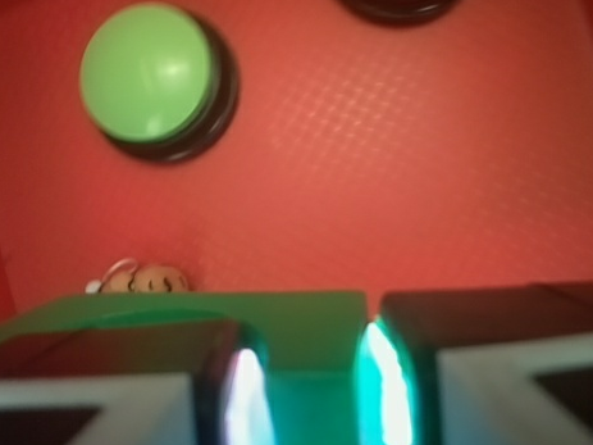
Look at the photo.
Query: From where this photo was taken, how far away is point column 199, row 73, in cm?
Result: 21.7 centimeters
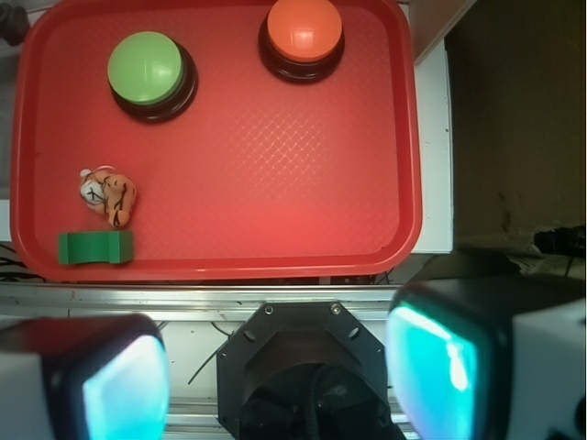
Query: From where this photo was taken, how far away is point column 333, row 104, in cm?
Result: 31.4 centimeters
